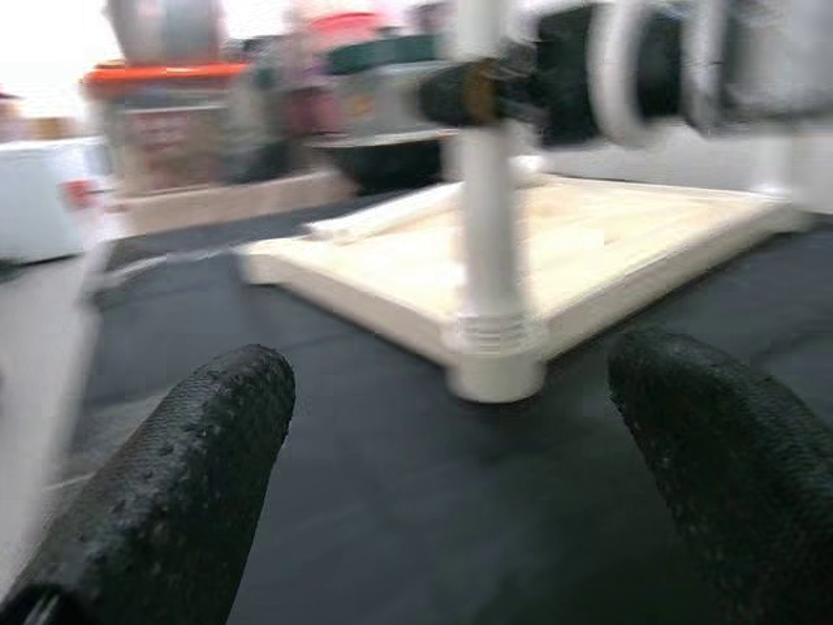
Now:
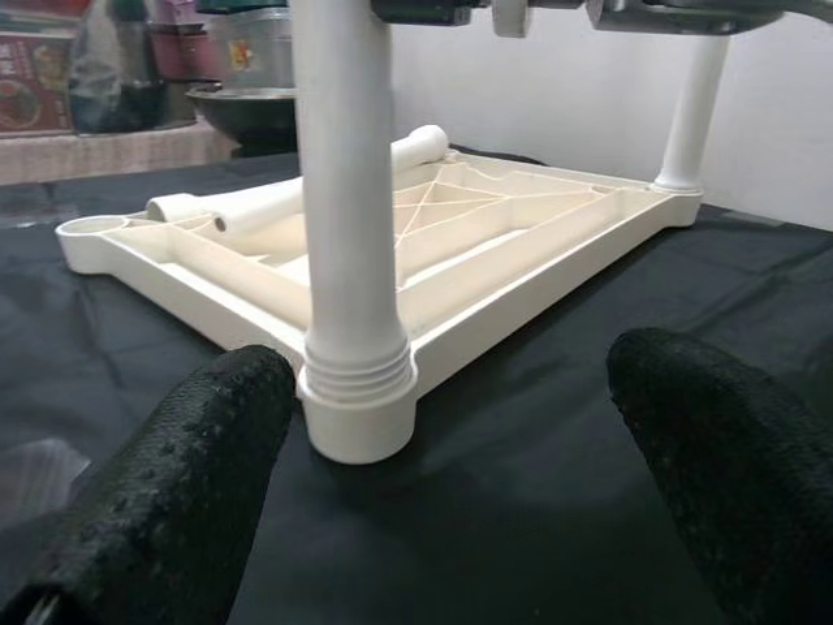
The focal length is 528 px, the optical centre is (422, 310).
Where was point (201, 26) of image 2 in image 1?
[322, 87]
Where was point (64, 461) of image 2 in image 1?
hidden
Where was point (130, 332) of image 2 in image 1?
[295, 324]
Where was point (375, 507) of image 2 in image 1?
[508, 437]
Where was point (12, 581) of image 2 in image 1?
hidden
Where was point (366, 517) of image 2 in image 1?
[501, 444]
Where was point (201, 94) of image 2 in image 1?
[324, 144]
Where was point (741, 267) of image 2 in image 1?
out of view
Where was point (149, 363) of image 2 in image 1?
[313, 345]
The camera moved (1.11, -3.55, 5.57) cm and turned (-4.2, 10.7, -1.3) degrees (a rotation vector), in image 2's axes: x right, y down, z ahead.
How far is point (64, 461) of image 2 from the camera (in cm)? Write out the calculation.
Same point in image 1: hidden, so can't triangulate
Depth ≈ 23.4 cm
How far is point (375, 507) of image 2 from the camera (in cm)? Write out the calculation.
Same point in image 1: (508, 437)
Lens distortion: small
With the camera's turn undone = (508, 437) rotated by (4.2, -10.7, 1.3) degrees = (406, 396)
Shift in y = 396 − 507 = -111 px
Pixels from centre = 396 − 310 = 86 px
Depth = (focal length × move down − pixels from centre × move ahead) ÷ shift = (528 × (-3.55) − 86 × 5.57) ÷ (-111) = (-1874.4 − 479.02) ÷ (-111) = -2353.42 ÷ (-111) = 21.2 cm
